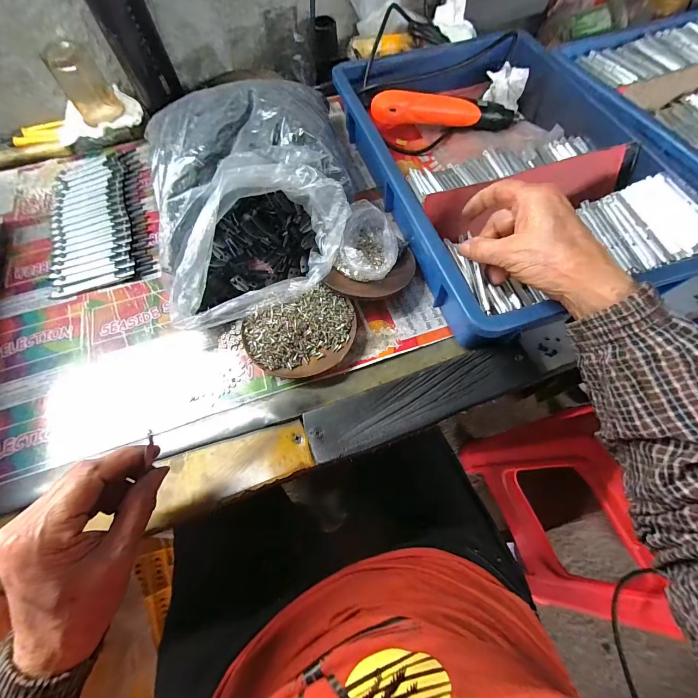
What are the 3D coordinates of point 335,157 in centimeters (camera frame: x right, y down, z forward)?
(-1.5, -20.7, 34.4)

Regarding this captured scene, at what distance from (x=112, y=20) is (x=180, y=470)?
1.751 ft

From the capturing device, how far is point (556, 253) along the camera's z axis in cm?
22.6

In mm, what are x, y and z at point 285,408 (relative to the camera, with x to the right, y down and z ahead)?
(-60, 56, 302)

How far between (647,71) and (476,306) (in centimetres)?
46.4

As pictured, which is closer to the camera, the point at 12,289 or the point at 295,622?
the point at 295,622

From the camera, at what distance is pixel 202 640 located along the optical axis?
361 millimetres

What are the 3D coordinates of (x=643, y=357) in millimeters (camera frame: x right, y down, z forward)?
(191, 6, 206)

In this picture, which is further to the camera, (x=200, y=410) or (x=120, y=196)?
(x=120, y=196)

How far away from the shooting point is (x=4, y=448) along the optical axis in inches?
11.60

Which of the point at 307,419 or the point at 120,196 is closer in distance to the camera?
the point at 307,419

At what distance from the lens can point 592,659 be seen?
71.3 cm

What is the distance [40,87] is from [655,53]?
85.5 centimetres

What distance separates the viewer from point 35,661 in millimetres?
171

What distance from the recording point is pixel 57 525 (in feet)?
0.578

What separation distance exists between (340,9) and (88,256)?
533mm

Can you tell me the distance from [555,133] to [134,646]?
3.339ft

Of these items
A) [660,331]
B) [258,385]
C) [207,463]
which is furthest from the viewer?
[258,385]

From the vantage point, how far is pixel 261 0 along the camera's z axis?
1.485ft

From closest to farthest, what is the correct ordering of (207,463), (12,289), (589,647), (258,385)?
1. (207,463)
2. (258,385)
3. (12,289)
4. (589,647)

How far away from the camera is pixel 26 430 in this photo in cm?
30.4

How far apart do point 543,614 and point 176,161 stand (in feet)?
3.867

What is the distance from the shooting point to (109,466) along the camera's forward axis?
0.203 m
